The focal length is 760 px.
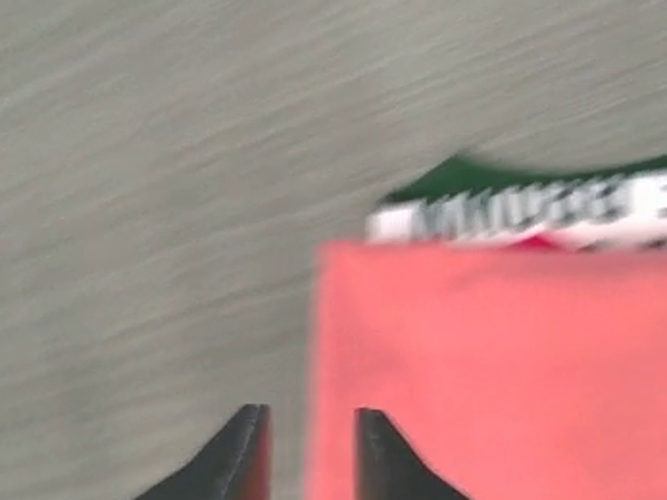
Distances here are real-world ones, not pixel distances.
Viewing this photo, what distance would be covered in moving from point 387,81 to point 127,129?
15.3cm

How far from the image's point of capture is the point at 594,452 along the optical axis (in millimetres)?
265

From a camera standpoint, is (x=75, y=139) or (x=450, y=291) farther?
(x=75, y=139)

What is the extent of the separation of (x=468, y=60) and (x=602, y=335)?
0.168 metres

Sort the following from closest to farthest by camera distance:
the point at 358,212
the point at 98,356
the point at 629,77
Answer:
the point at 629,77 → the point at 358,212 → the point at 98,356

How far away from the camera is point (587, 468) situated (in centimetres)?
26.5

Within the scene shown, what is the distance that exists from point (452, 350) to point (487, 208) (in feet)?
0.274

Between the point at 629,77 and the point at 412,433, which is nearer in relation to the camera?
the point at 412,433

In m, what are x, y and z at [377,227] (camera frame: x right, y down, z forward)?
(0.021, -0.010, 0.360)

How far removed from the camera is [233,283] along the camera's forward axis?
1.326 feet

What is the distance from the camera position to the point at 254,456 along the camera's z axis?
10.9 cm

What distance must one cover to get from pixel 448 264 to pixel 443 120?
108mm

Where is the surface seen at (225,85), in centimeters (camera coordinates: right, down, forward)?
(-5.9, -8.9, 42.1)

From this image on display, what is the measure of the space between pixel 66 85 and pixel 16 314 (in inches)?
5.49

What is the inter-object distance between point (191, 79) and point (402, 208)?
149 mm

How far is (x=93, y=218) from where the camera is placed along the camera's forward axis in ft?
1.436

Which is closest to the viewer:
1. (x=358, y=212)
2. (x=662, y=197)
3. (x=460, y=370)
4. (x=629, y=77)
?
(x=460, y=370)

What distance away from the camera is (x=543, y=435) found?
0.271 m

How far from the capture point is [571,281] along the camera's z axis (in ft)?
0.914

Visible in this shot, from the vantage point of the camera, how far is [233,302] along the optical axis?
40.3 cm

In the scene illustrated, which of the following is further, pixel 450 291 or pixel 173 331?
pixel 173 331

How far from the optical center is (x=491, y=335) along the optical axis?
0.934ft

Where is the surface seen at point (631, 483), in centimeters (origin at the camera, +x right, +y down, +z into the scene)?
(10.6, 8.3, 26.0)
